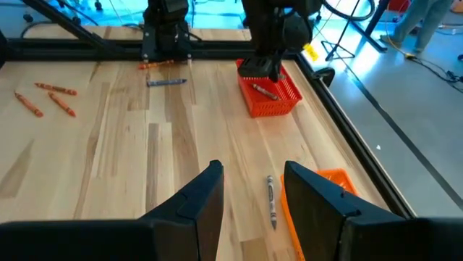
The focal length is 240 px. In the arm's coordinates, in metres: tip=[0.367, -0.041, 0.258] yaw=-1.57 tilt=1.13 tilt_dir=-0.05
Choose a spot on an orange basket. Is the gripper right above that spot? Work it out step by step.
Orange basket: pixel (336, 176)
Spot straight below the gripper: below the image
Gap right in the image ≈ 0.180 m
Gap up in the image ≈ 0.150 m
Image right, in the arm's axes = (cos(yaw), sin(yaw)) = (cos(-1.57), sin(-1.57)) = (0.001, -1.000)
Image up, in the arm's axes = (-sin(yaw), cos(yaw)) = (1.000, 0.001)
Move = gap right × image right + gap up × image up = 0.180 × (0.001, -1.000) + 0.150 × (1.000, 0.001) = (0.150, -0.180) m
Goal = tip + move = (0.367, -0.041) + (0.150, -0.180) = (0.517, -0.221) m
Distance to move = √(0.150² + (-0.180)²) = 0.234 m
Lined up (within 0.02 m)? 0.234 ≥ 0.02, so no
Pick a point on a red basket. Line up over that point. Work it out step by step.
Red basket: pixel (262, 106)
Spot straight below the gripper: below the image
Gap right in the image ≈ 0.070 m
Gap up in the image ≈ 0.315 m
Image right, in the arm's axes = (cos(yaw), sin(yaw)) = (cos(-1.57), sin(-1.57)) = (0.001, -1.000)
Image up, in the arm's axes = (-sin(yaw), cos(yaw)) = (1.000, 0.001)
Move = gap right × image right + gap up × image up = 0.070 × (0.001, -1.000) + 0.315 × (1.000, 0.001) = (0.315, -0.070) m
Goal = tip + move = (0.367, -0.041) + (0.315, -0.070) = (0.682, -0.111) m
Distance to move = √(0.315² + (-0.070)²) = 0.323 m
Lined up to begin with (within 0.02 m)? 0.323 ≥ 0.02, so no
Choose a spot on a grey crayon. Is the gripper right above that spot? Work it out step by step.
Grey crayon: pixel (269, 177)
Spot straight below the gripper: below the image
Gap right in the image ≈ 0.079 m
Gap up in the image ≈ 0.167 m
Image right, in the arm's axes = (cos(yaw), sin(yaw)) = (cos(-1.57), sin(-1.57)) = (0.001, -1.000)
Image up, in the arm's axes = (-sin(yaw), cos(yaw)) = (1.000, 0.001)
Move = gap right × image right + gap up × image up = 0.079 × (0.001, -1.000) + 0.167 × (1.000, 0.001) = (0.167, -0.079) m
Goal = tip + move = (0.367, -0.041) + (0.167, -0.079) = (0.534, -0.120) m
Distance to move = √(0.167² + (-0.079)²) = 0.185 m
Lined up (within 0.02 m)? 0.185 ≥ 0.02, so no
